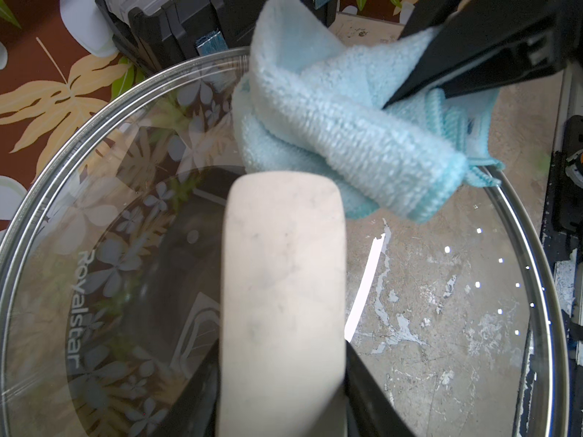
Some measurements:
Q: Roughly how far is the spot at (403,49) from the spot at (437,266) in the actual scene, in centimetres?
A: 31.7
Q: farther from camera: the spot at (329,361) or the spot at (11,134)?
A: spot at (11,134)
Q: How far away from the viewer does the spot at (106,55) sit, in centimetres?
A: 43.9
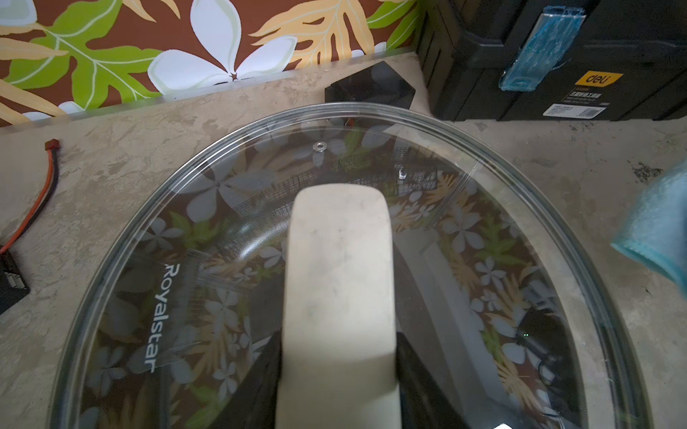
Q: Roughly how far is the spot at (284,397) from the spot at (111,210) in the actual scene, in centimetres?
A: 32.5
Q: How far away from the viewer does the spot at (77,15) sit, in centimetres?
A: 28.5
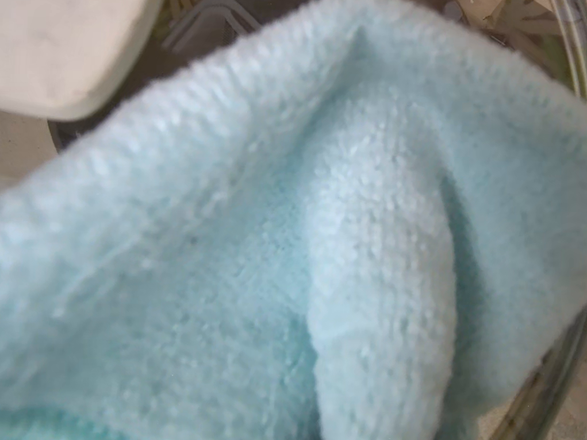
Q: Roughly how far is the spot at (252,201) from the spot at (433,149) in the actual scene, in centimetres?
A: 3.3
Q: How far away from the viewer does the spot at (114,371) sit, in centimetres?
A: 6.8
